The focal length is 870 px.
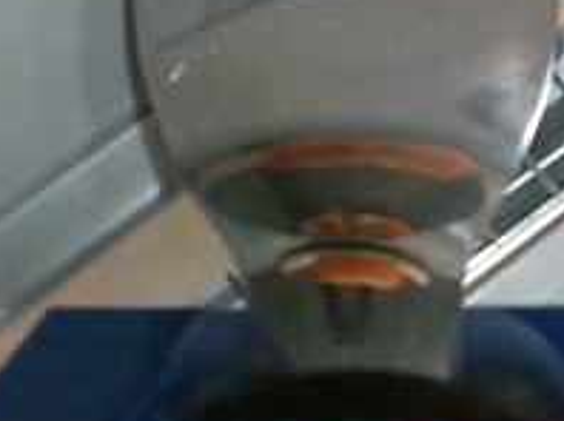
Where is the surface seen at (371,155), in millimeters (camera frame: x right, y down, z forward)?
(9, -6, 91)

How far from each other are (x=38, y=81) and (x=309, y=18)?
0.030m

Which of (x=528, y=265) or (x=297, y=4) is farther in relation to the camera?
(x=528, y=265)

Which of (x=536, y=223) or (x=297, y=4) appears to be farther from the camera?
(x=536, y=223)

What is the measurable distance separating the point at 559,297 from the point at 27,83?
0.210m

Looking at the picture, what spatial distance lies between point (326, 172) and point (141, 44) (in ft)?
0.078

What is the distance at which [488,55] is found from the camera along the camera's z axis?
9.3 centimetres

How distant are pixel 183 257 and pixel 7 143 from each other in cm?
2.4

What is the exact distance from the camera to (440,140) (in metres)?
0.093

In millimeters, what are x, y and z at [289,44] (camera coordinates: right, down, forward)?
(1, -17, 91)

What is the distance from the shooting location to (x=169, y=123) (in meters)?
0.094

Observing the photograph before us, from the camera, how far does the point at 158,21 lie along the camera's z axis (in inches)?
3.61

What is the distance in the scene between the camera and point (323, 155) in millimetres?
91

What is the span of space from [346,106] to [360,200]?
1.0cm

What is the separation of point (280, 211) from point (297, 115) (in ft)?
0.034

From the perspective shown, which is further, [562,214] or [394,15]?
[562,214]

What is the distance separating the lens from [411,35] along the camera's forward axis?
92 millimetres

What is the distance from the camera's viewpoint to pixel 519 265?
0.262 meters

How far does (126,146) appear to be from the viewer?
0.093 m

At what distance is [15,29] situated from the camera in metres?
0.094

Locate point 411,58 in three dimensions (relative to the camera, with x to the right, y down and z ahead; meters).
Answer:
(0.014, -0.016, 0.092)
